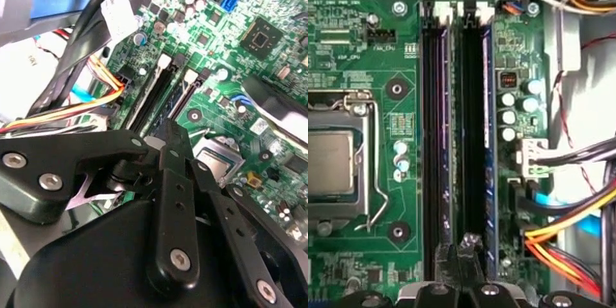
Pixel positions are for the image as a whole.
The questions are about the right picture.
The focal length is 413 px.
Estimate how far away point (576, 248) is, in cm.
23.1
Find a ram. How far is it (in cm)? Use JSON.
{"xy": [485, 138], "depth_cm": 20.3}
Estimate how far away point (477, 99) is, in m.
0.21
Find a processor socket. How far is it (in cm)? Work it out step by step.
Location: (325, 163)
Opposite edges: (324, 131), (324, 196)
Apparent span = 196 - 131 = 65 px
Real span ~ 3.3 cm
Distance from the camera = focal length * real span / apparent span = 413 * 3.3 / 65 = 21.0 cm
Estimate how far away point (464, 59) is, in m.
0.21
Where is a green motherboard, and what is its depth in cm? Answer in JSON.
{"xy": [339, 33], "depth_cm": 22.1}
